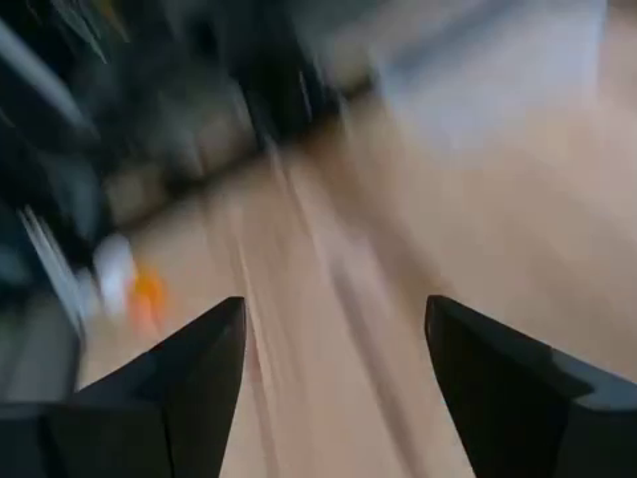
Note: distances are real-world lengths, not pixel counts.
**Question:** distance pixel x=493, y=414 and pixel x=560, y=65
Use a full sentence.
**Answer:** Pixel x=493, y=414 and pixel x=560, y=65 sit about 0.431 m from each other.

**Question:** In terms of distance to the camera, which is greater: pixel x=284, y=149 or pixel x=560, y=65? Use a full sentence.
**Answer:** Of the two, pixel x=284, y=149 and pixel x=560, y=65, the farther is pixel x=284, y=149.

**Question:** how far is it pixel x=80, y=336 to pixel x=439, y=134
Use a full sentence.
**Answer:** Pixel x=439, y=134 lies at a distance from pixel x=80, y=336 of about 0.483 m.

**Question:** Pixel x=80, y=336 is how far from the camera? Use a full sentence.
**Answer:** Pixel x=80, y=336 appears at a camera distance of 0.513 m.

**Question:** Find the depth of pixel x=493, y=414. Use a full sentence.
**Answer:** The scene depth at pixel x=493, y=414 is 0.077 m.

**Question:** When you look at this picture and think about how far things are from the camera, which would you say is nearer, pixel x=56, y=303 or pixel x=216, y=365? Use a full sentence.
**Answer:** Between pixel x=216, y=365 and pixel x=56, y=303, the nearer to the camera turns out to be pixel x=216, y=365.

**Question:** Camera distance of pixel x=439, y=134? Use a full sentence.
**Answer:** Pixel x=439, y=134 lies at roughly 0.454 m from the camera.

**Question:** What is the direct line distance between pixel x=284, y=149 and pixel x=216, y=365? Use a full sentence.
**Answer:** In the real scene, pixel x=284, y=149 and pixel x=216, y=365 are separated by 0.507 m, point to point.

